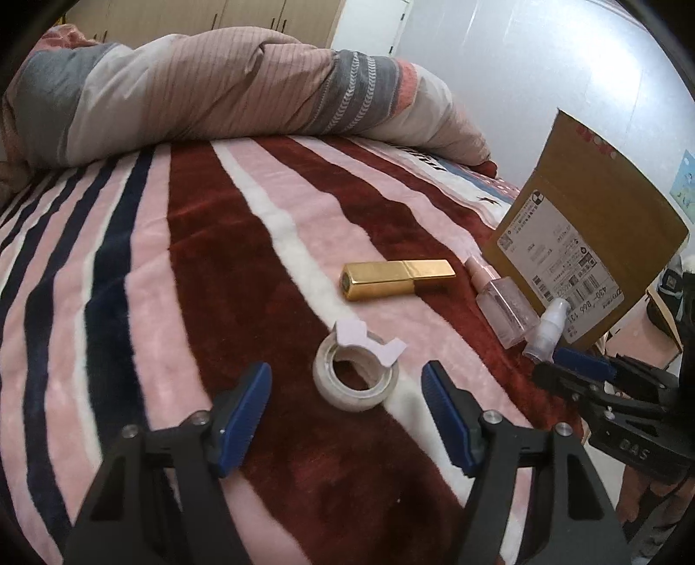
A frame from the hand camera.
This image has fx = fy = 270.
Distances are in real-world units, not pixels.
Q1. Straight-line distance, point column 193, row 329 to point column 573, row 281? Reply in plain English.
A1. About 28.5 cm, straight-line.

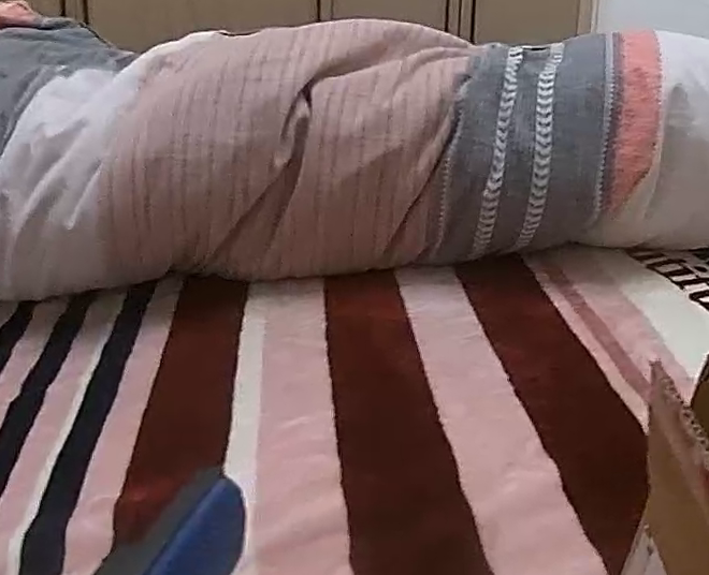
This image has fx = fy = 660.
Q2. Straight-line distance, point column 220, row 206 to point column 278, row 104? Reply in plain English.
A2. About 10.4 cm, straight-line.

